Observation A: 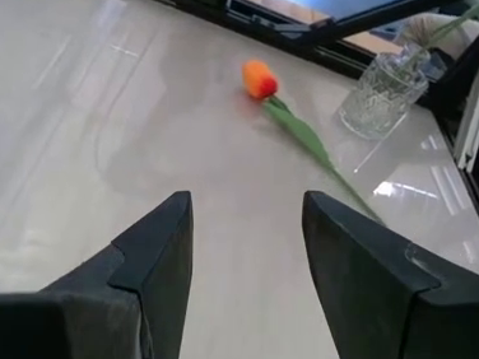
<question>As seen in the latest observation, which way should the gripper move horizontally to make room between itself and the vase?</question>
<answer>left</answer>
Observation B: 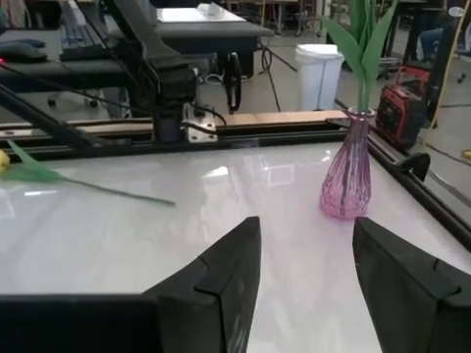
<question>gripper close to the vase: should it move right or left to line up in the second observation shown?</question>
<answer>right</answer>
